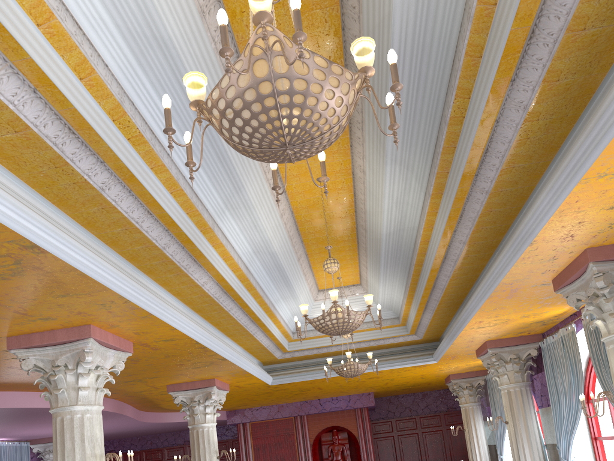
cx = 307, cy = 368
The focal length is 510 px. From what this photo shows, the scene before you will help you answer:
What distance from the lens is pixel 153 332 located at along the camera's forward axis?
6.53 meters

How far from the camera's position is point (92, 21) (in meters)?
3.25

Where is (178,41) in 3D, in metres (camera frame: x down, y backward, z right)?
(-2.34, -3.67, -0.92)

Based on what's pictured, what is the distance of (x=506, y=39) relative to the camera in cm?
323

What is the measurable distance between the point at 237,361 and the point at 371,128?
16.6 feet

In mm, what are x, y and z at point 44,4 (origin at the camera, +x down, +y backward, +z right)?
(-2022, -2854, -1458)

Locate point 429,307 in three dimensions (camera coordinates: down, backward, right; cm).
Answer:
(-112, -934, 222)

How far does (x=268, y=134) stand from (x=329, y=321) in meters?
3.83

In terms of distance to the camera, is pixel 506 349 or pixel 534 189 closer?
pixel 534 189

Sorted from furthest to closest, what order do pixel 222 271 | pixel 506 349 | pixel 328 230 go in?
1. pixel 506 349
2. pixel 328 230
3. pixel 222 271

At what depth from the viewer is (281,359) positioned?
12.4m

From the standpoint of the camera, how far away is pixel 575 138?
418 cm

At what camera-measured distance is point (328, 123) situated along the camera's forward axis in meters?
2.29

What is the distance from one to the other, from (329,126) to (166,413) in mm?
14260

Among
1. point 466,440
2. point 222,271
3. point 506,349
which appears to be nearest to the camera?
point 222,271

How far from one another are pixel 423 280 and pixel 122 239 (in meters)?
4.74

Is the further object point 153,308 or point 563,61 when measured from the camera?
point 153,308

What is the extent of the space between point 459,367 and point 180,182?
10167mm

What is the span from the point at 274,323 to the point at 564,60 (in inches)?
285

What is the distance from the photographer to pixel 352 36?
4.23 metres

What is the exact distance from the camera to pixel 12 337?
19.6 feet

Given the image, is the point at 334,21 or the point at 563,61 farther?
the point at 334,21

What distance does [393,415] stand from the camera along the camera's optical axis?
1894 cm
